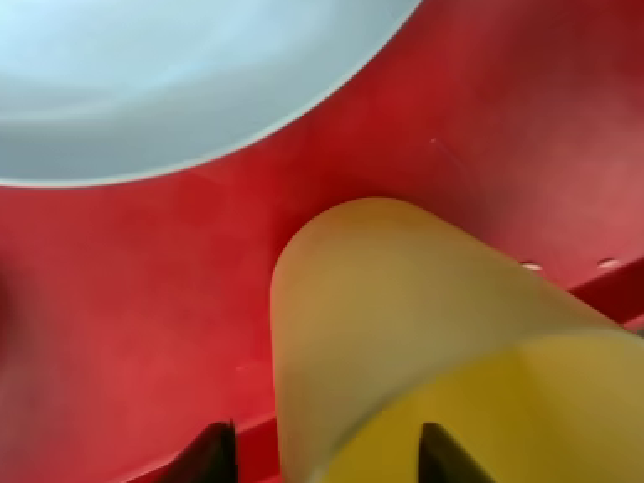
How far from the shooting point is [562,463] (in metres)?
0.12

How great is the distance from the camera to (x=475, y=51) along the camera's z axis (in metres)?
0.15

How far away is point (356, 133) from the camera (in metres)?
0.15

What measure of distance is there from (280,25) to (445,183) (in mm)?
67

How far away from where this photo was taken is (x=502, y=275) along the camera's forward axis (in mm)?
99

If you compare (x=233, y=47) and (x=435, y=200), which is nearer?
(x=233, y=47)

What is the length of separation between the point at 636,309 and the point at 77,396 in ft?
0.61

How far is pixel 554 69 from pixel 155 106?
0.360 ft

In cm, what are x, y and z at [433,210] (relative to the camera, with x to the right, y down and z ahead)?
(3.4, -0.9, 16.5)

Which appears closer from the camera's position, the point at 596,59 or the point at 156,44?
the point at 156,44

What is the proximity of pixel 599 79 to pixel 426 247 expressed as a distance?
0.09 m

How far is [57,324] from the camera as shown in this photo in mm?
151

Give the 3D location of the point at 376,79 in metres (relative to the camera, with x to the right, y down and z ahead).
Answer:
(0.014, -0.042, 0.144)

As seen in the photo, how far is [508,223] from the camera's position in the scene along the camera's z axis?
0.569ft

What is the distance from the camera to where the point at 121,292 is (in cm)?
15.2

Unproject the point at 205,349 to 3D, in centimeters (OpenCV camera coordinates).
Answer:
(-3.5, 3.3, 16.6)

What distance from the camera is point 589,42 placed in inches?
6.05

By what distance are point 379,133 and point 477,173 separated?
3.4cm

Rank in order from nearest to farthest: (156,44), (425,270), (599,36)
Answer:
(425,270)
(156,44)
(599,36)

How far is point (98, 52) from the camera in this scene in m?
0.12

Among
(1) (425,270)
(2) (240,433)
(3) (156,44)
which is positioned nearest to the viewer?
(1) (425,270)

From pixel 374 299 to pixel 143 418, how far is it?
0.351ft
